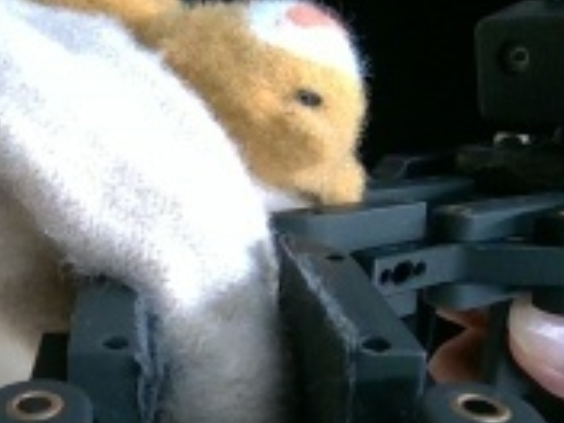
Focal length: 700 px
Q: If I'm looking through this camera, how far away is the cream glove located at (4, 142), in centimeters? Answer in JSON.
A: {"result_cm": 8.2}
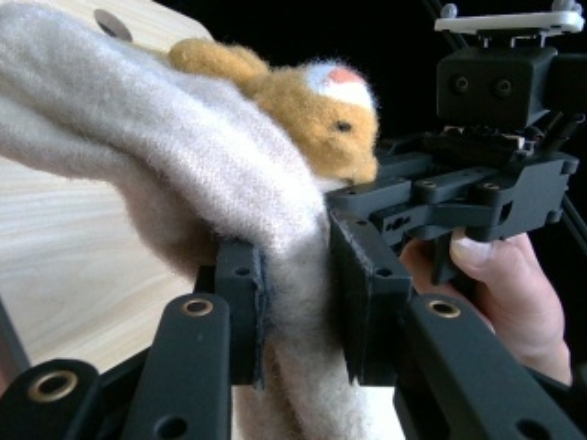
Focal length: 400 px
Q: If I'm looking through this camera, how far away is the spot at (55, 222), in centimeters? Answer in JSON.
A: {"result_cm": 26.5}
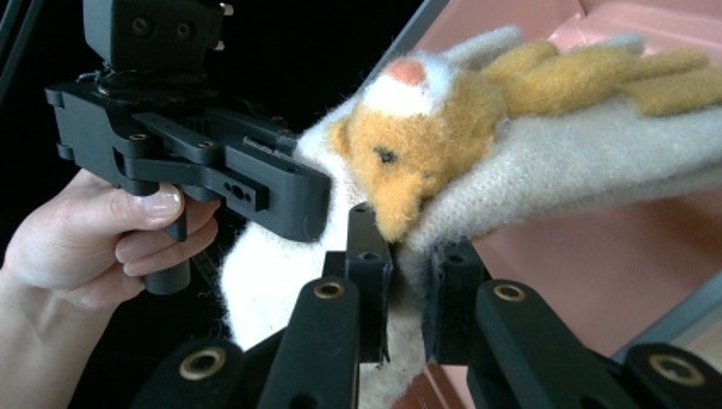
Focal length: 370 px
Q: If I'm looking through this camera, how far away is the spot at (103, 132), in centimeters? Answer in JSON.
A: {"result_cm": 14.1}
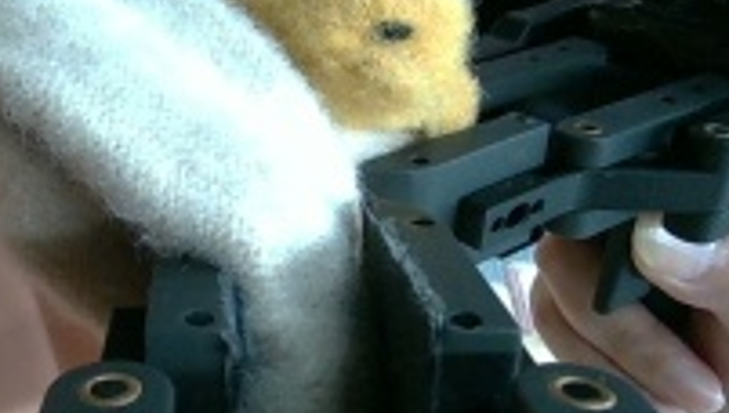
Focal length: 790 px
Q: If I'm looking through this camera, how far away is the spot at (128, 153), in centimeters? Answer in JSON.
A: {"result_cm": 8.1}
